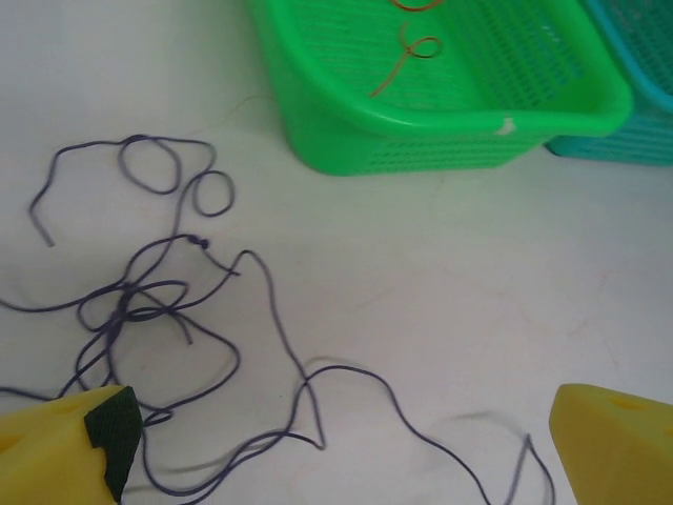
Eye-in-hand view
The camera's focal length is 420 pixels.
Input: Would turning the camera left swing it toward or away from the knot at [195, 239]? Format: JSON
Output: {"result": "toward"}
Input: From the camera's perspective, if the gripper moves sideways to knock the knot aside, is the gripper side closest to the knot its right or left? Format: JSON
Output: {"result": "left"}
